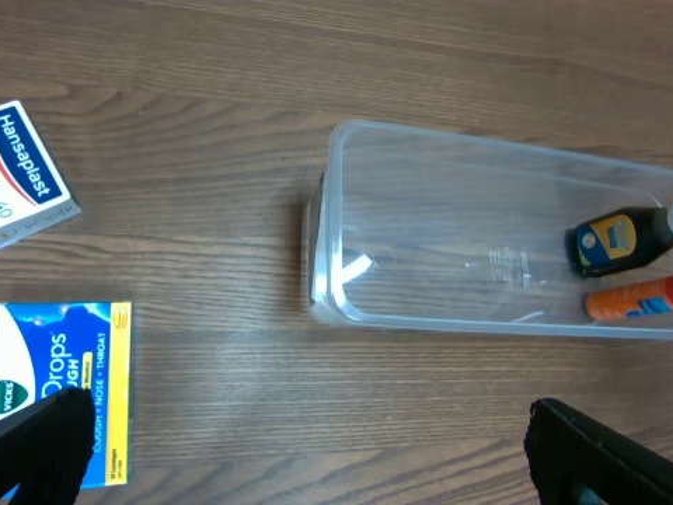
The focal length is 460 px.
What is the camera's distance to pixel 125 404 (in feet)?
0.91

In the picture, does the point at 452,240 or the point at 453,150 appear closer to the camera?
the point at 453,150

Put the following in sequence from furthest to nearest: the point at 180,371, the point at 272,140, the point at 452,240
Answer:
1. the point at 452,240
2. the point at 272,140
3. the point at 180,371

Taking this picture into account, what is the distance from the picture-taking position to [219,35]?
394 millimetres

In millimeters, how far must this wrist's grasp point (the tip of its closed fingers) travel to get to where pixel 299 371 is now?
254

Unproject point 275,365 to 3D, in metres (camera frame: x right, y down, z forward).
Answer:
(-0.046, 0.084, 0.338)

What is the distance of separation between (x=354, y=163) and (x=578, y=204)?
0.22 m

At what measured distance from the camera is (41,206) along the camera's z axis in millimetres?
283

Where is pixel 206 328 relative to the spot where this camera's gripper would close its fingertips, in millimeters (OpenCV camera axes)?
(-88, 22, 234)

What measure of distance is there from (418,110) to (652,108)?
0.30 metres

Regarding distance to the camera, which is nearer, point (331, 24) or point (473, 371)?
point (473, 371)

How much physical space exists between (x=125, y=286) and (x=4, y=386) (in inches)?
3.71

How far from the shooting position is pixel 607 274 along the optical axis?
42.2cm

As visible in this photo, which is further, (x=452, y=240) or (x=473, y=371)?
(x=452, y=240)

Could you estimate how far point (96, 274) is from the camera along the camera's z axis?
1.031 feet

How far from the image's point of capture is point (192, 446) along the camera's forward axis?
1.004ft

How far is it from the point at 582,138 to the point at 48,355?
0.53 m

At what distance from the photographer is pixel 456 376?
38.1 centimetres

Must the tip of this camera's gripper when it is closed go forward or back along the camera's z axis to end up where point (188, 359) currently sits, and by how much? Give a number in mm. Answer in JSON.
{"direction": "forward", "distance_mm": 225}

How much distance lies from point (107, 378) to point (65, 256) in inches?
3.81

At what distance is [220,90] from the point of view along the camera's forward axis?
1.250 feet

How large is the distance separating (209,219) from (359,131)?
5.38 inches

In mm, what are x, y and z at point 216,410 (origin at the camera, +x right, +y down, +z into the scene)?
(-85, 112, 317)

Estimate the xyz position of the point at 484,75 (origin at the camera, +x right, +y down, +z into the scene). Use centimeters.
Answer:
(15.1, -18.2, 47.7)

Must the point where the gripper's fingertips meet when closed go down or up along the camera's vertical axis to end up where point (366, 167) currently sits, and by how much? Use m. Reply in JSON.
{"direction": "up", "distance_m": 0.099}

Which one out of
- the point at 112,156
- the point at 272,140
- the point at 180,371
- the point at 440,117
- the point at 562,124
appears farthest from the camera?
the point at 562,124

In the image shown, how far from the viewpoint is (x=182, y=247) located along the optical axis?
13.31 inches
